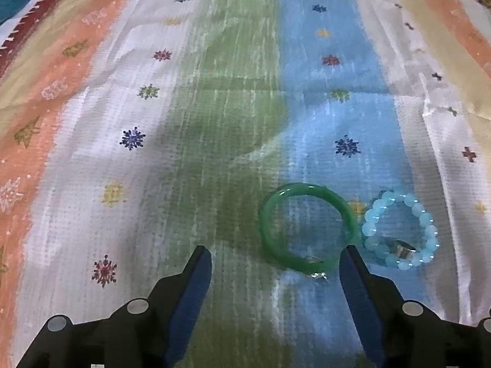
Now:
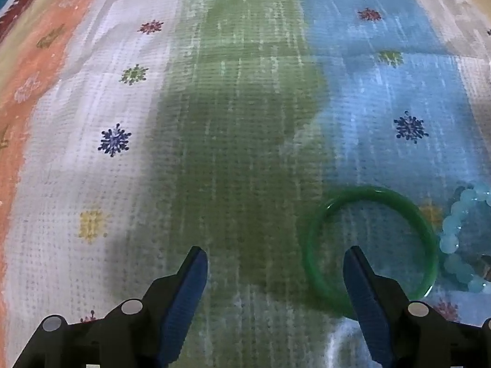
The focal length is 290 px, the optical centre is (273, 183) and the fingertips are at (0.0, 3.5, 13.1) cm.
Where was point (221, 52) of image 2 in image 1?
[215, 82]
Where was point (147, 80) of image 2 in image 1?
[159, 98]
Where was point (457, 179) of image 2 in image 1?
[381, 184]
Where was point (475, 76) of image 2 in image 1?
[409, 110]
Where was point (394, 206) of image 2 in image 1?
[329, 200]
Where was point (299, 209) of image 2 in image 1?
[260, 196]
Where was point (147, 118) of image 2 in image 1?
[158, 125]
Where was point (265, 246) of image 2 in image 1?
[235, 217]
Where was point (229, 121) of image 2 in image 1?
[216, 134]
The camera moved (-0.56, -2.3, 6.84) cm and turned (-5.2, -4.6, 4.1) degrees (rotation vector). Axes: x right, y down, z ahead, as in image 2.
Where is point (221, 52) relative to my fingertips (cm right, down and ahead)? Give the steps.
Match in image 1: (215, 82)
Lens distortion: too large to triangulate
Depth by eye: about 18.2 cm
Right of the camera: about -3.6 cm
Down from the camera: about -9.0 cm
Offset = (right, down, depth) - fingertips = (-3.6, -9.0, 18.2) - (0.0, 3.5, 13.1) = (-3.6, -12.5, 5.1) cm
Is that point where the fingertips would close? no
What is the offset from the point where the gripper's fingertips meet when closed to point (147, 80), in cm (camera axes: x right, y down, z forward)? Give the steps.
Match in image 1: (159, 98)
Lens distortion: significant, but it mostly cancels in the depth
Without the rotation = (159, 98) rotated by (5.2, 4.6, -4.1) degrees = (176, 79)
Shift in x = 176 - 147 = 29 px
Pixels from centre = 176 - 273 = -97 px
Depth = (focal length * move right - pixels from centre * move ahead) / shift = (290 * (-0.56) - (-97) * 6.84) / 29 = (-162.4 - (-663.48)) / 29 = 501.08 / 29 = 17.3 cm
Right of the camera: about -8.5 cm
Down from the camera: about -6.9 cm
Offset = (right, down, depth) - fingertips = (-8.5, -6.9, 17.3) - (0.0, 3.5, 13.1) = (-8.5, -10.4, 4.2) cm
Is that point where the fingertips would close? no
